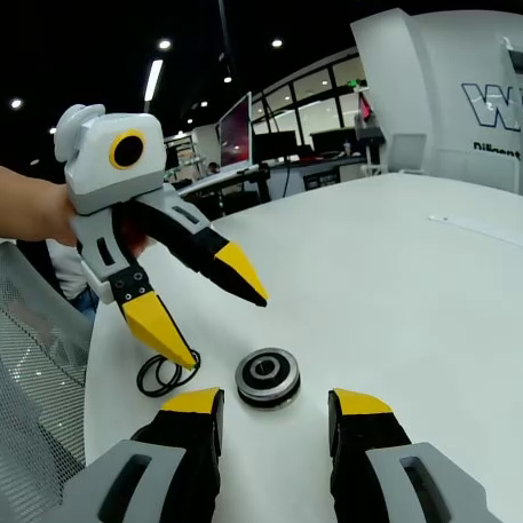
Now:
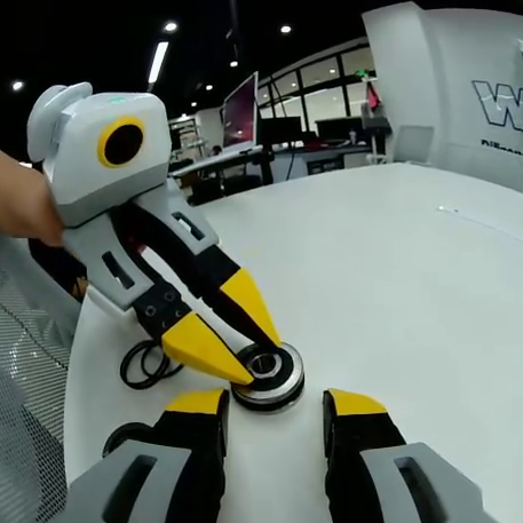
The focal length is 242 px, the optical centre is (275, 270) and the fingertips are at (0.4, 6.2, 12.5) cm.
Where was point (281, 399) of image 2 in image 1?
[278, 396]
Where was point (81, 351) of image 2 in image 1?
[97, 361]
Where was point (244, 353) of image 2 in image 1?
[250, 357]
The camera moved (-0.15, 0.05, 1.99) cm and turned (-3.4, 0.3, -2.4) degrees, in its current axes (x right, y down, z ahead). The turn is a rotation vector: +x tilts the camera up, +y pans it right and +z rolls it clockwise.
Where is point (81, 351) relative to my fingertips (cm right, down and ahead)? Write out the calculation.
In image 1: (97, 361)
Lens distortion: too large to triangulate
Estimated depth ~ 16.9 cm
Right of the camera ~ -18.8 cm
Down from the camera ~ 7.9 cm
From the fingertips = (right, down, depth) - fingertips = (-18.8, 7.9, 16.9) - (0.4, 6.2, 12.5) = (-19.2, 1.7, 4.4) cm
Between the fingers? no
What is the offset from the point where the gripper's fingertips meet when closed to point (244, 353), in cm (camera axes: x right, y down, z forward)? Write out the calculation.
In image 1: (250, 357)
Lens distortion: too large to triangulate
Estimated depth ~ 13.3 cm
Right of the camera ~ -1.8 cm
Down from the camera ~ 4.7 cm
From the fingertips = (right, down, depth) - fingertips = (-1.8, 4.7, 13.3) - (0.4, 6.2, 12.5) = (-2.2, -1.5, 0.8) cm
Between the fingers? maybe
